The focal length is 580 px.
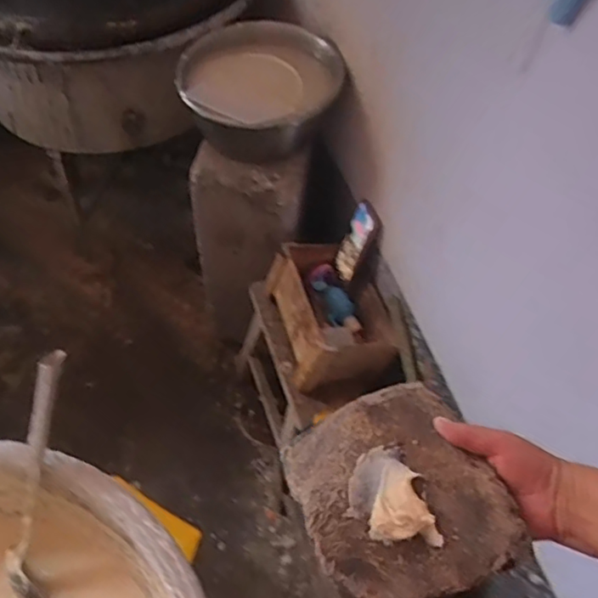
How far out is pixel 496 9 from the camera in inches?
25.85

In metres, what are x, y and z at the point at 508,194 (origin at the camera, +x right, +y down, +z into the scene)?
(0.244, -0.122, 0.743)

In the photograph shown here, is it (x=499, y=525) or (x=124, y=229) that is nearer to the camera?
(x=499, y=525)

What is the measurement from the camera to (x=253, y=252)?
47.62 inches

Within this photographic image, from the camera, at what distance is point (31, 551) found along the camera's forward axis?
0.657 metres

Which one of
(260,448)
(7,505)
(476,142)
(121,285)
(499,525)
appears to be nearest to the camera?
(499,525)

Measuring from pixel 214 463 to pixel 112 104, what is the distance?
845 mm

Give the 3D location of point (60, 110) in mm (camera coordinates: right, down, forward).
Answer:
(-515, -405, 1220)

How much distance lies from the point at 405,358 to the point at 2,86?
1.001 meters

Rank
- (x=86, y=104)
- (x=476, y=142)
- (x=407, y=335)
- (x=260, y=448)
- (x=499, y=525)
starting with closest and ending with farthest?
(x=499, y=525)
(x=476, y=142)
(x=407, y=335)
(x=86, y=104)
(x=260, y=448)

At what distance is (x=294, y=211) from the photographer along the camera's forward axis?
43.34 inches

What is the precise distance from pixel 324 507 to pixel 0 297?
1.373 m

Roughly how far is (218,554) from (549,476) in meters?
0.945

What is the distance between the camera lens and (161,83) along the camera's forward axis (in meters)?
1.190

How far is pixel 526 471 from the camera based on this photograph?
18.42 inches

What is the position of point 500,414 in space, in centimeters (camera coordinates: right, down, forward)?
(26.6, 15.7, 81.2)

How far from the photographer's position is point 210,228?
3.813ft

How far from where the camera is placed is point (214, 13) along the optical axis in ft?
3.755

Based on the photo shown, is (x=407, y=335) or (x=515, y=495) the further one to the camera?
(x=407, y=335)

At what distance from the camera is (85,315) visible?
1563 mm

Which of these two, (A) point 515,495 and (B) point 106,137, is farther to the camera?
(B) point 106,137

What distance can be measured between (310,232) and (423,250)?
44.0cm

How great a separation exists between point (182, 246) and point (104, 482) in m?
1.271
